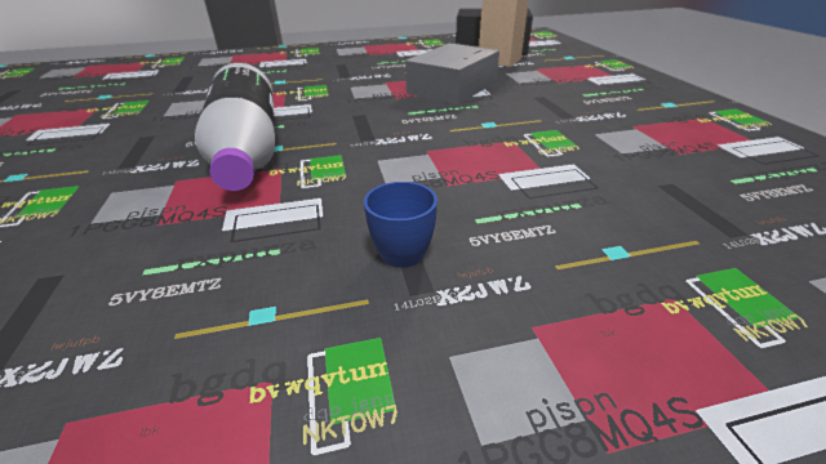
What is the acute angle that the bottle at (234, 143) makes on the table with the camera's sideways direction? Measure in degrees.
74 degrees.

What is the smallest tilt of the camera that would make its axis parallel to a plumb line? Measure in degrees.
53 degrees.

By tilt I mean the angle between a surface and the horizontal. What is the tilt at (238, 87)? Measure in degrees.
12 degrees.

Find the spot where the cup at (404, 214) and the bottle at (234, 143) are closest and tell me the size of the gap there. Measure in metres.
0.108 meters.

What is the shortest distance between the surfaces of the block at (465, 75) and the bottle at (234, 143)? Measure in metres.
0.167 meters.

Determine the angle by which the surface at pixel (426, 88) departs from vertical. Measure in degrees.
0 degrees.

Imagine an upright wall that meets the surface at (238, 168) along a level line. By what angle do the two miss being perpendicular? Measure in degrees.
90 degrees.

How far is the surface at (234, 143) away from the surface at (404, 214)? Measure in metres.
0.149 meters.

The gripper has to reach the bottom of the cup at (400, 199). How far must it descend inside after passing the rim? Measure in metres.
0.041 meters.

